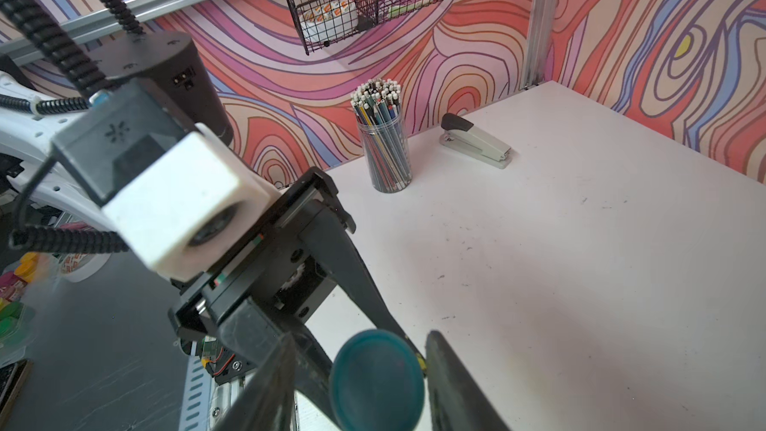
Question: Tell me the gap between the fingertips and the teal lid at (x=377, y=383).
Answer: ~0.6 in

